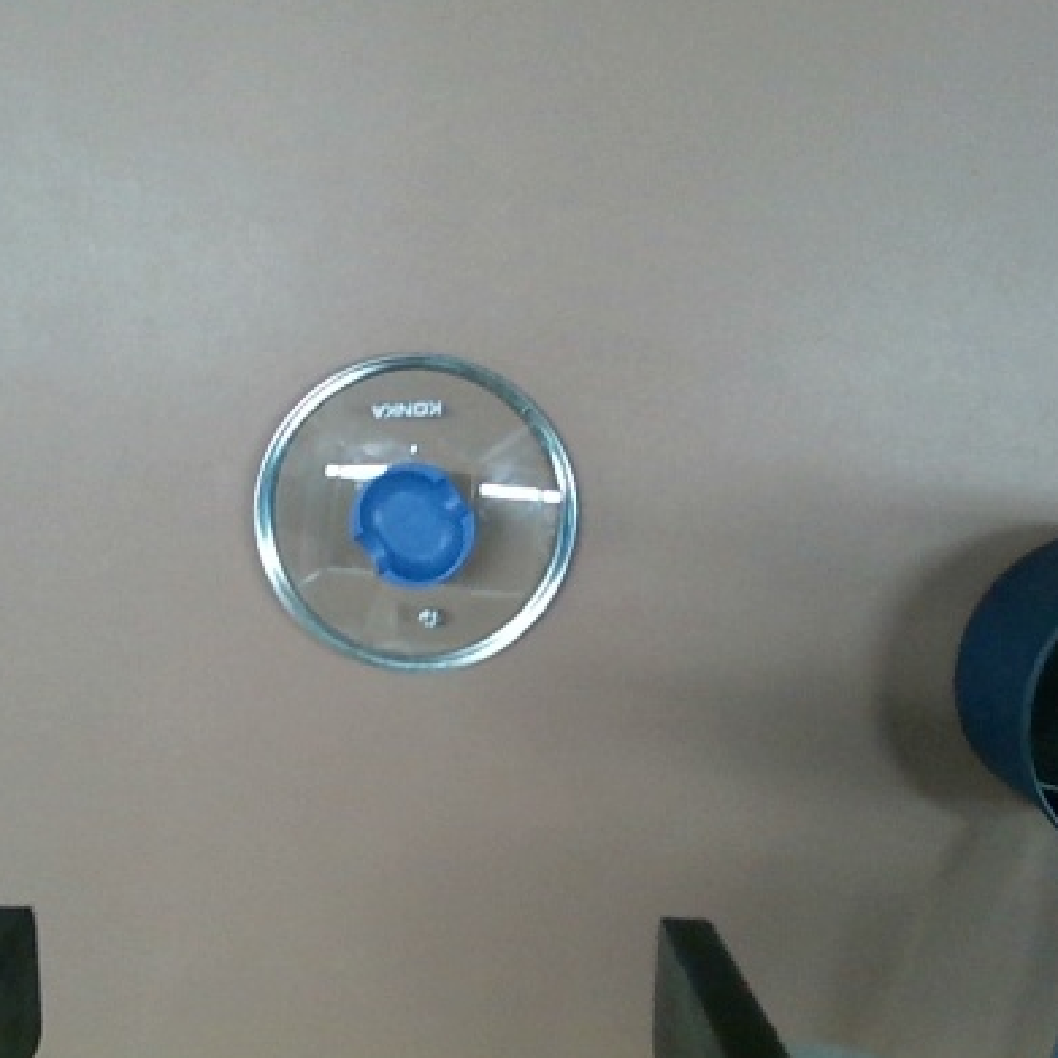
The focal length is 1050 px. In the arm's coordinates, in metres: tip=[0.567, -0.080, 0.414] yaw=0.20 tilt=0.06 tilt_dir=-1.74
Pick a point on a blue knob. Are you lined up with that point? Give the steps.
Blue knob: pixel (415, 526)
Spot straight below the gripper: (412, 583)
Gap right in the picture ≈ 0.003 m
Gap up in the picture ≈ 0.037 m
Picture right, in the arm's axes = (cos(yaw), sin(yaw)) = (cos(0.20), sin(0.20)) = (0.980, 0.199)
Picture up, in the arm's axes = (-sin(yaw), cos(yaw)) = (-0.199, 0.980)
Move = gap right × picture right + gap up × picture up = 0.003 × (0.980, 0.199) + 0.037 × (-0.199, 0.980) = (-0.004, 0.037) m
New position = tip + move = (0.567, -0.080) + (-0.004, 0.037) = (0.563, -0.043) m
Length of the move = √((-0.004)² + 0.037²) = 0.037 m
Lined up (within 0.02 m)? 0.037 ≥ 0.02, so no
